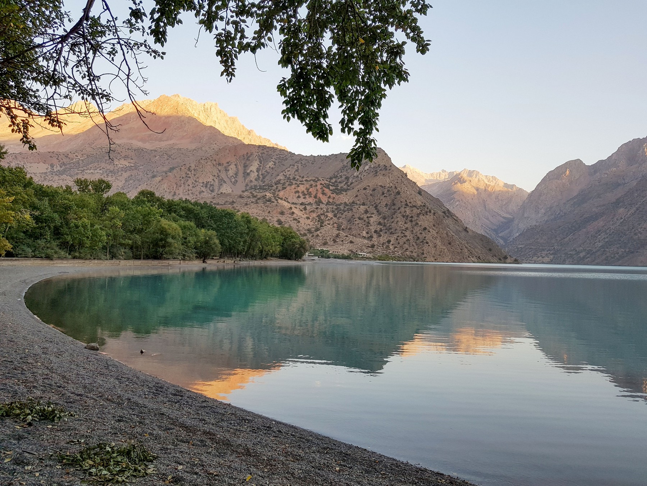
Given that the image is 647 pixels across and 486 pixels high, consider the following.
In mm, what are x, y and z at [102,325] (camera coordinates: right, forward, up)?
(-11619, 24938, -4351)

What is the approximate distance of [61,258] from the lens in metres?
69.2

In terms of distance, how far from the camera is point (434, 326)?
31.1 m

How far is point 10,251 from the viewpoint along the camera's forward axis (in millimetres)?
61812

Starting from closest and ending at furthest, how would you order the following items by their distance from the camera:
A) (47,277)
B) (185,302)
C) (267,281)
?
(185,302) → (47,277) → (267,281)

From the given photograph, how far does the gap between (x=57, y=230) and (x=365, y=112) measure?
72.9 m

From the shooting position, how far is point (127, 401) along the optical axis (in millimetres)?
10203

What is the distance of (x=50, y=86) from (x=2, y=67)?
3.12 feet

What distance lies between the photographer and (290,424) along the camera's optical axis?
11.0 metres

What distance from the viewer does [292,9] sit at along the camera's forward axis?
364 inches

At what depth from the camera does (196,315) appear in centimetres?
3144

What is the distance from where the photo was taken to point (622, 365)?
21.3m

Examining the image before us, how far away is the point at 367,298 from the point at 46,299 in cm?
2799

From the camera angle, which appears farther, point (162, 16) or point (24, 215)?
point (24, 215)

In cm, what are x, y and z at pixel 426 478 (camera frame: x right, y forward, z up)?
(178, 823, -408)

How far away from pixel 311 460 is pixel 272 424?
8.18ft

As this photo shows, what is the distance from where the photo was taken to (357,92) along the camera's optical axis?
8703 millimetres

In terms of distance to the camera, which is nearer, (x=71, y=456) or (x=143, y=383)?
(x=71, y=456)

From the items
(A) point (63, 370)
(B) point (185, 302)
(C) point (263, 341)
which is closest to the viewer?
(A) point (63, 370)

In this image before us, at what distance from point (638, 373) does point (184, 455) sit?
19.9 meters

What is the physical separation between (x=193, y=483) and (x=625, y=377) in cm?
1892

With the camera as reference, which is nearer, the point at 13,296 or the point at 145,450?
the point at 145,450

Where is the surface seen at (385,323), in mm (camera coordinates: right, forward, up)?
(4134, 31656, -5332)
